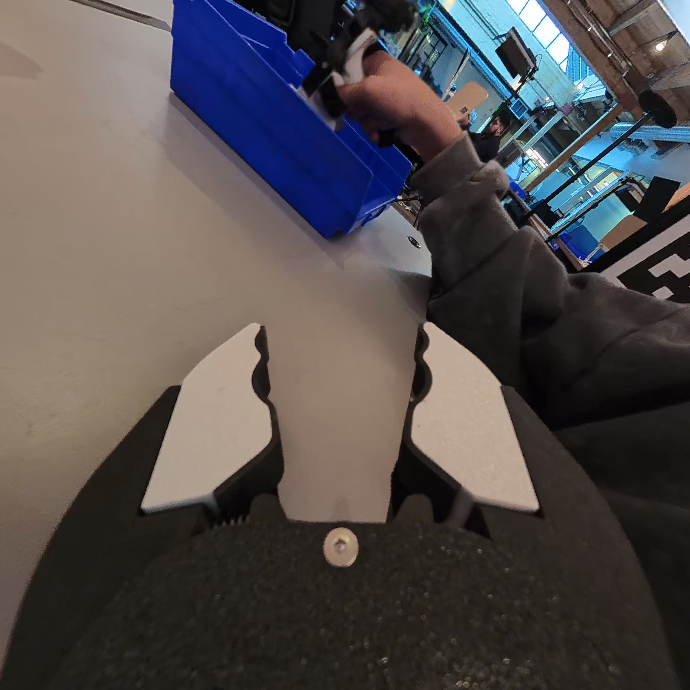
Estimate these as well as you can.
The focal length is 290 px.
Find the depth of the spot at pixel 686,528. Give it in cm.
20.0
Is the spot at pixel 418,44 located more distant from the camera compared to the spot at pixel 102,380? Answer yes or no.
Yes
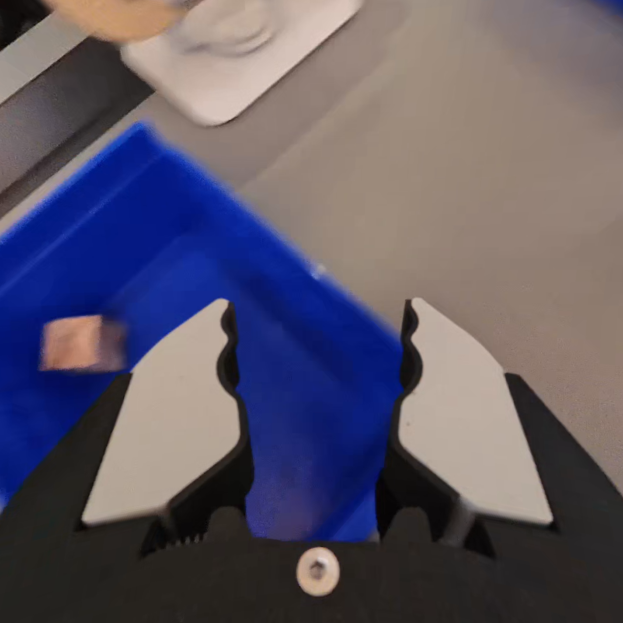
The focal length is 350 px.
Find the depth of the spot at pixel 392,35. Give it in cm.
38.4
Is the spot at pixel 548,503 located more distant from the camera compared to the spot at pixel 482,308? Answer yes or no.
No
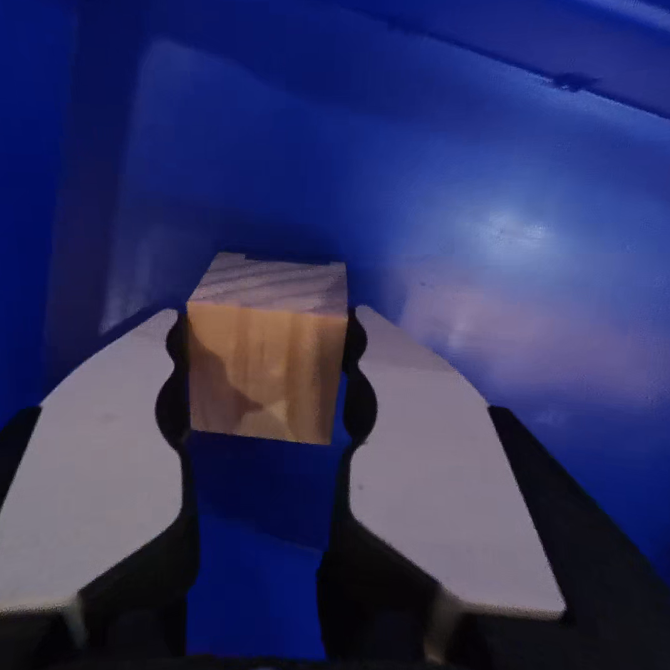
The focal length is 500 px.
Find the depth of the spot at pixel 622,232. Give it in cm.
16.4
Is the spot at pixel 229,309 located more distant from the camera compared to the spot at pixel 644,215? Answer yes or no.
No
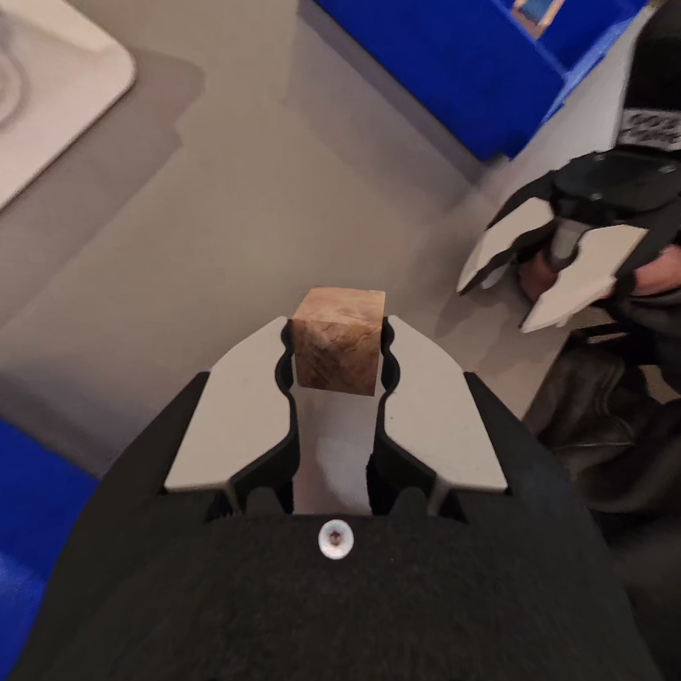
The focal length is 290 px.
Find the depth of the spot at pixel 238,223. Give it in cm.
26.3
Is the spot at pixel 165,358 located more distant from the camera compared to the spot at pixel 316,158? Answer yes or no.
No
